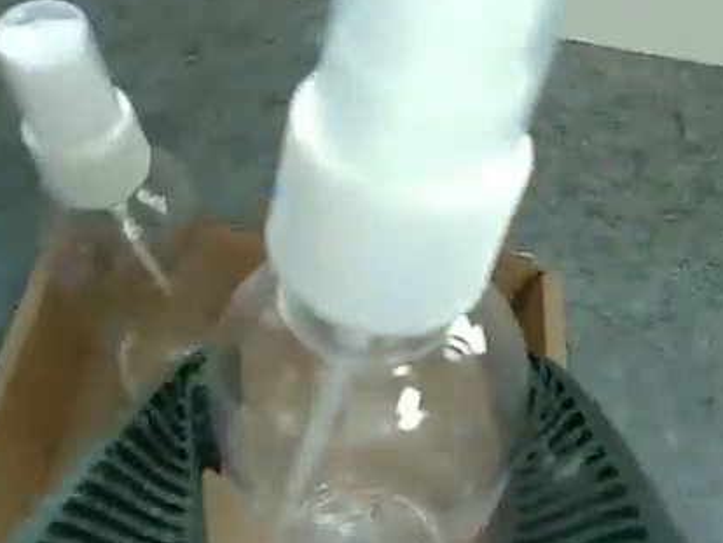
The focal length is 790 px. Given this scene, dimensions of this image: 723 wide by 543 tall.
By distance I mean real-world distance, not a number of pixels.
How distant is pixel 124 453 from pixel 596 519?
0.180 feet

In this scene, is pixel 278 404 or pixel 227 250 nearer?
pixel 278 404

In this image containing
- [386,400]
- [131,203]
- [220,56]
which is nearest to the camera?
[386,400]

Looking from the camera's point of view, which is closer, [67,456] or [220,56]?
[67,456]

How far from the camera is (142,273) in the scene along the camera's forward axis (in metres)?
0.191

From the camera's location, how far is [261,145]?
30.9 centimetres

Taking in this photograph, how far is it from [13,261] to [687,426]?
23.4 cm

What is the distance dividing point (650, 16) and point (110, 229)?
256 millimetres

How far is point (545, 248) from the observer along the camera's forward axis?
0.950ft

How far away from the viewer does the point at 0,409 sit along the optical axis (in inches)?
8.38

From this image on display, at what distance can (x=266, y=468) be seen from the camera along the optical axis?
104mm

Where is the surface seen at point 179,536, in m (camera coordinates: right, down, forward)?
(-0.020, 0.028, 0.088)

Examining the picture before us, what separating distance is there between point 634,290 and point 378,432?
0.208 metres

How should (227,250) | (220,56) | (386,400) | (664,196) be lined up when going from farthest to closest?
(220,56) → (664,196) → (227,250) → (386,400)

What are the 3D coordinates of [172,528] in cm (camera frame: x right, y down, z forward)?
(-2.0, 2.8, 8.8)

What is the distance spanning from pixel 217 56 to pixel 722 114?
0.217 m

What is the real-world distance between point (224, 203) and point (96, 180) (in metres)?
0.128

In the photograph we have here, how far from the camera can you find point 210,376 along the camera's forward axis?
0.360ft

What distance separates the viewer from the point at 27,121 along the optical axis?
155mm

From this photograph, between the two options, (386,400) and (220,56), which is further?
(220,56)

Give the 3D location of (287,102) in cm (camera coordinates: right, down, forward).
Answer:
(-3.1, -7.0, 32.2)

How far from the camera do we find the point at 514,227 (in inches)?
11.59

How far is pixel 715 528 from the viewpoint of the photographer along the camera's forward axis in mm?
240
